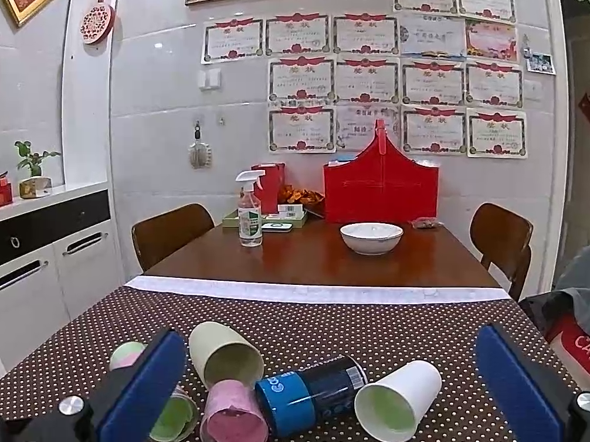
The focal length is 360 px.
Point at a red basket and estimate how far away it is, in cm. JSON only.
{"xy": [382, 191], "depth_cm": 126.9}
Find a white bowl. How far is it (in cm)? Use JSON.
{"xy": [371, 237], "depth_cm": 100.1}
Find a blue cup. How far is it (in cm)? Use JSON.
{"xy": [311, 395], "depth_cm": 34.3}
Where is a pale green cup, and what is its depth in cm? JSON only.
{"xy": [226, 361], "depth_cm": 40.9}
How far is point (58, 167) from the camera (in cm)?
144.7
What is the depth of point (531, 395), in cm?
7.5
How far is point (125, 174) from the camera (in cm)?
151.2
